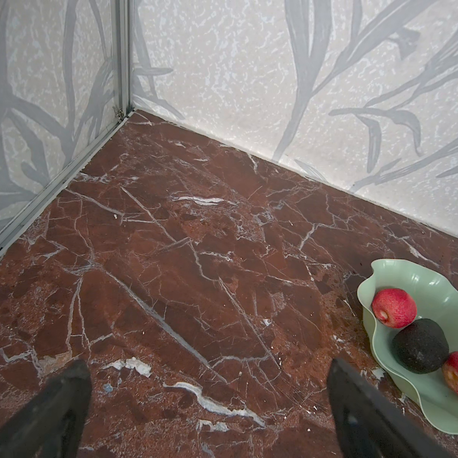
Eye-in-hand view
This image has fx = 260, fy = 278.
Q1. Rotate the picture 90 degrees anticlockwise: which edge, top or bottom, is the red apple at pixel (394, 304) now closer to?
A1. Top

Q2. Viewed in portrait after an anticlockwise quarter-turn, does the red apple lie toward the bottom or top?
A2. Top

